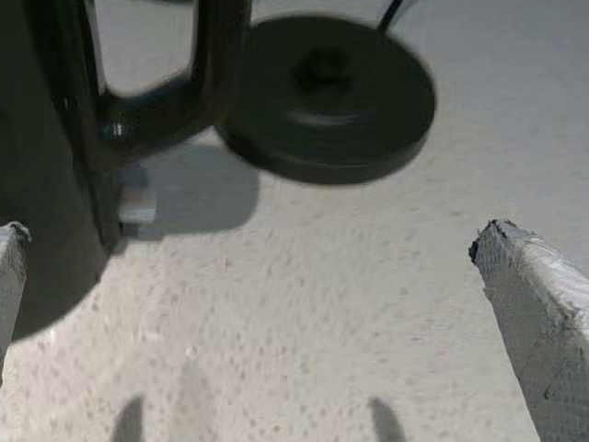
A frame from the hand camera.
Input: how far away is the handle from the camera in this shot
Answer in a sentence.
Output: The estimated depth of the handle from the camera is 19.7 cm.
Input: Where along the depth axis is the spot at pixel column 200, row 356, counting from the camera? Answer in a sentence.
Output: The range from the camera to the spot at pixel column 200, row 356 is 27.3 cm.
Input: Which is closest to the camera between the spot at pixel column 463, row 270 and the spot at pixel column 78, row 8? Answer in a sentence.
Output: Depth-wise, of the spot at pixel column 463, row 270 and the spot at pixel column 78, row 8, the nearer is the spot at pixel column 78, row 8.
